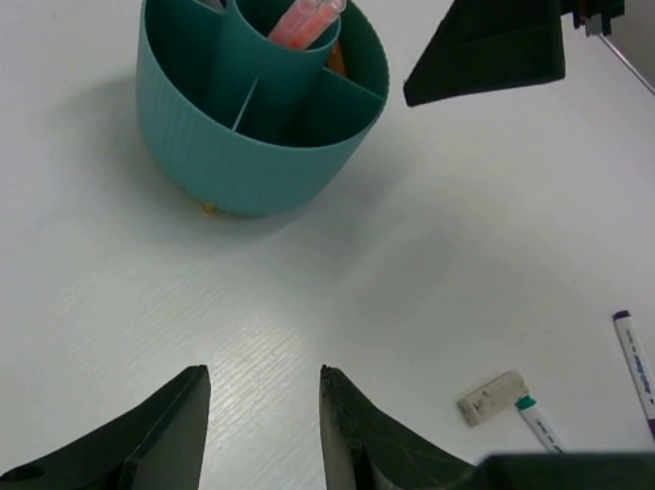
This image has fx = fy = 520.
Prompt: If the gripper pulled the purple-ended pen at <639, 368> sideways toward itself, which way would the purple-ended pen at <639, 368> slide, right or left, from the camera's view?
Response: left

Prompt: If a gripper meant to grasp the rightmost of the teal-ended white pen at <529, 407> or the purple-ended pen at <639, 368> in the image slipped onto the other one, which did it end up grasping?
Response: the teal-ended white pen

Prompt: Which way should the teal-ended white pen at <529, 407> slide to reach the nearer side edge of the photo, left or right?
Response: right

